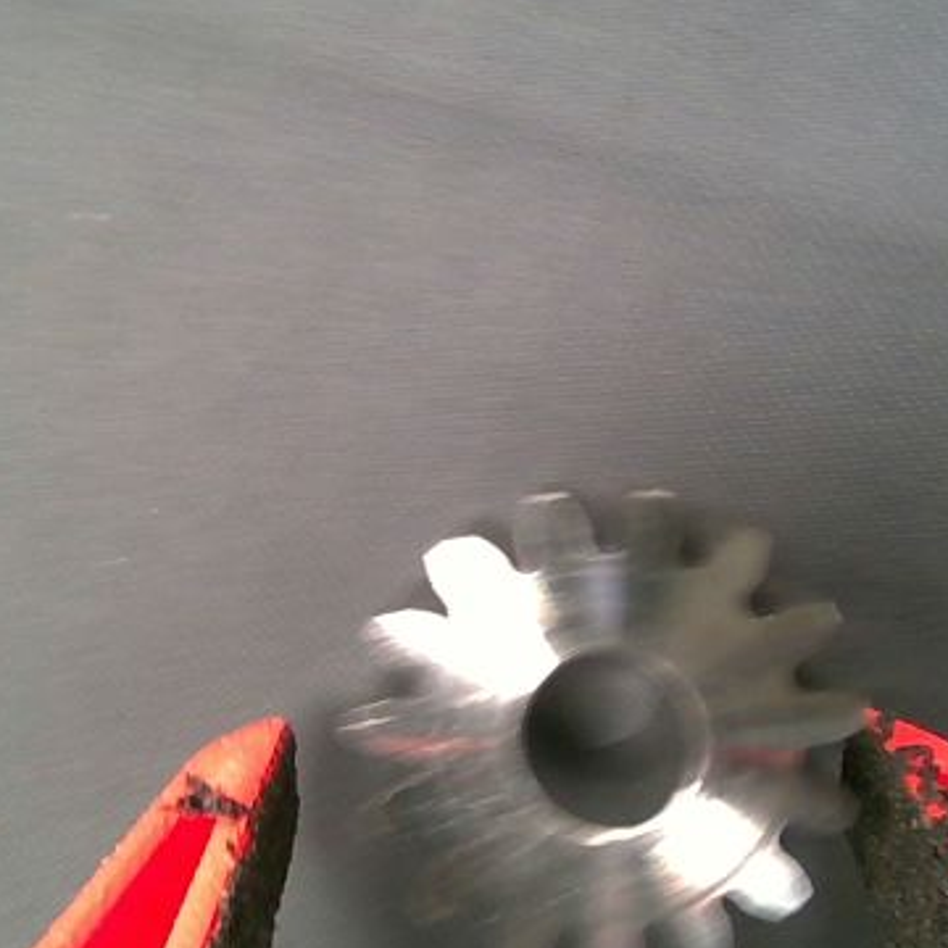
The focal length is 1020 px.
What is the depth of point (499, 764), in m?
0.09
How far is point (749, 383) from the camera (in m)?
0.11
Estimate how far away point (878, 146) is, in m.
0.11
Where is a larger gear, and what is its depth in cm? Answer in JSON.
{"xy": [599, 728], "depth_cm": 8.6}
